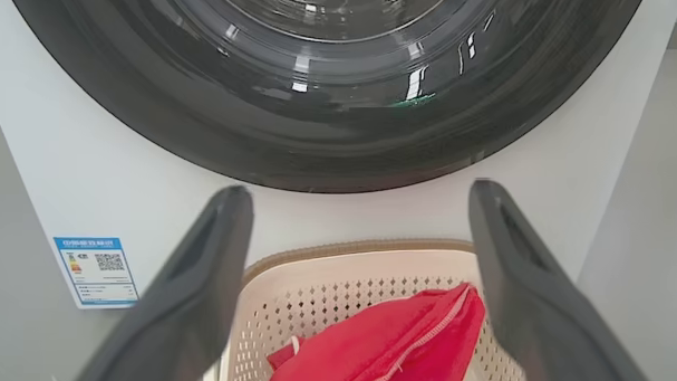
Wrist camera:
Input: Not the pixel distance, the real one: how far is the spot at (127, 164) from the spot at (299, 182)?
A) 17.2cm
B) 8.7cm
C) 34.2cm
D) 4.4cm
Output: A
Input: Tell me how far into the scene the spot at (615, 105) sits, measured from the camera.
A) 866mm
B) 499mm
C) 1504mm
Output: B
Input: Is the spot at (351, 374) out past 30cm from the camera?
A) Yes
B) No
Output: A
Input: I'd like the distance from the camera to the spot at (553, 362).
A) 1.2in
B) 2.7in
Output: B
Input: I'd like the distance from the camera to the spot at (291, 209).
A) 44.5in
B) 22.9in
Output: B
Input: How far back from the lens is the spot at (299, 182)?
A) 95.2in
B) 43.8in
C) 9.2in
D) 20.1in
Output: D
